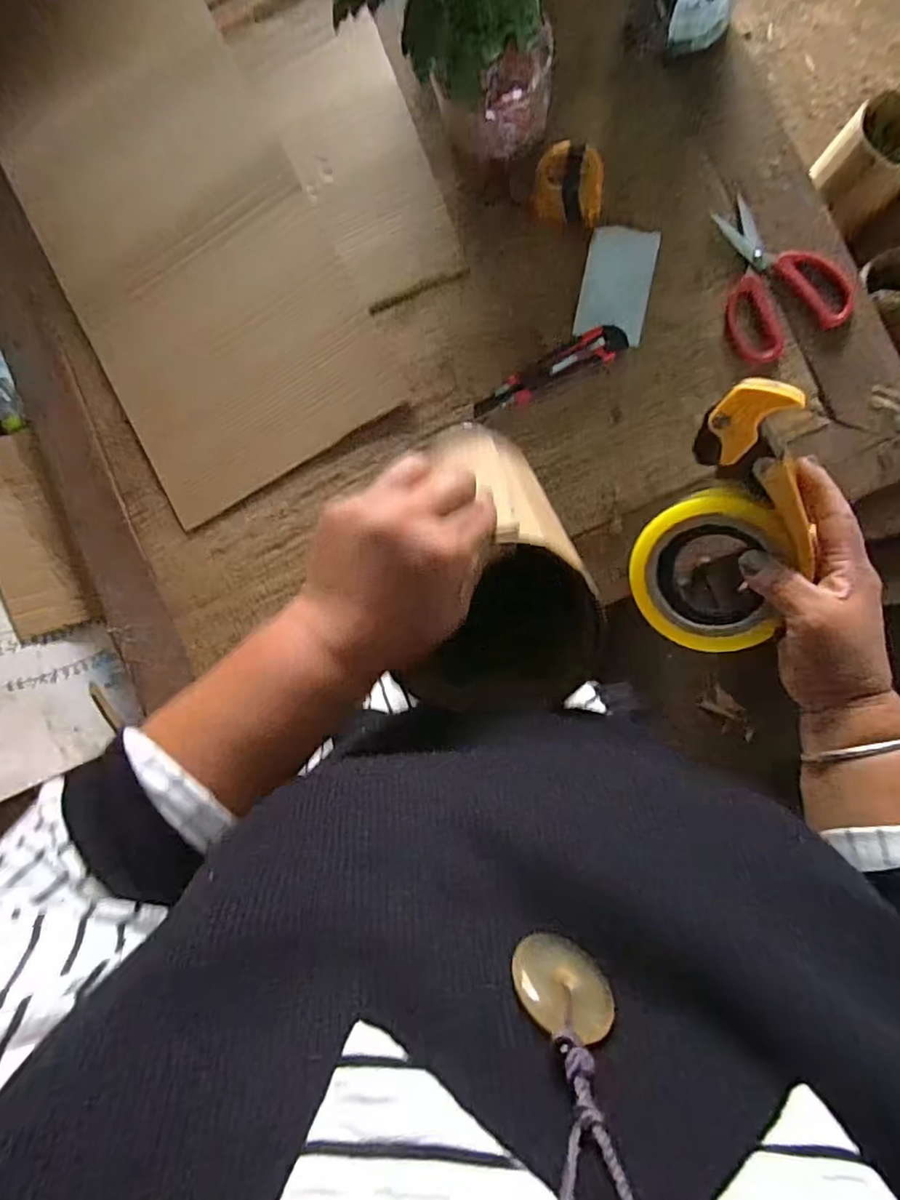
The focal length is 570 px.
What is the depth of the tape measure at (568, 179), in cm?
64.5
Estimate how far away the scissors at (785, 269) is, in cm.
63.4
